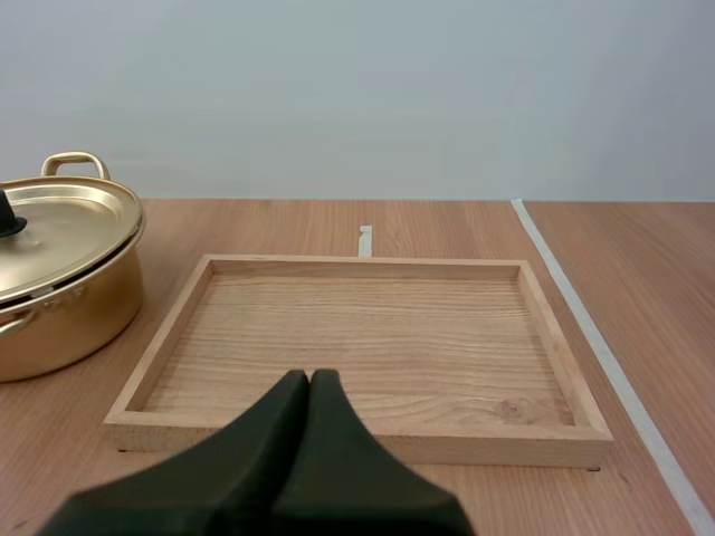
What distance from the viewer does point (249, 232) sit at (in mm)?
425

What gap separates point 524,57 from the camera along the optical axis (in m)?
0.389

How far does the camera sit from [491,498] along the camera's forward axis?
21.3 centimetres

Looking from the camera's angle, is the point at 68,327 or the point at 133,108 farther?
the point at 133,108

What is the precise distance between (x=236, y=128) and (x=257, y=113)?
0.094ft

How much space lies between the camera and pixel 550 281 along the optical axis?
0.357 meters

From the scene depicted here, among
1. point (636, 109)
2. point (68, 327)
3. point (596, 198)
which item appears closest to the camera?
point (68, 327)

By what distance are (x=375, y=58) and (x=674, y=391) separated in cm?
34.9

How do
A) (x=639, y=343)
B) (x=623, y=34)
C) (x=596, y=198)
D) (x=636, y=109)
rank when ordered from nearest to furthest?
(x=639, y=343) → (x=623, y=34) → (x=636, y=109) → (x=596, y=198)

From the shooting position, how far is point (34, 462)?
23.1cm

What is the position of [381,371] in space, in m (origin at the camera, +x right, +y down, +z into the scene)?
(0.013, 0.062, 0.270)

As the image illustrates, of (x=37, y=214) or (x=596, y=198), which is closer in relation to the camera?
(x=37, y=214)

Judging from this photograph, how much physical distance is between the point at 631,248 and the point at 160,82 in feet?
1.547

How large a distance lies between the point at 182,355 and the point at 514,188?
36.7 cm

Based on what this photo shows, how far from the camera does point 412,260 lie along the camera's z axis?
0.341 metres

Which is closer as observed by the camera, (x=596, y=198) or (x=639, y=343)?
(x=639, y=343)

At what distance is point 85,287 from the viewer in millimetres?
258

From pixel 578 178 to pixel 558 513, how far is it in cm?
35.7

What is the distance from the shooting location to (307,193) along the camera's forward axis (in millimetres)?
479

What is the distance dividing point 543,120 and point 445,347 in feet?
0.891

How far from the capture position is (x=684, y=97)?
405 mm

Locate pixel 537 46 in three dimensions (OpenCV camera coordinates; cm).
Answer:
(15.9, -20.2, 38.3)

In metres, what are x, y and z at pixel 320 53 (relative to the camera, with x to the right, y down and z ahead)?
(-0.037, -0.201, 0.393)
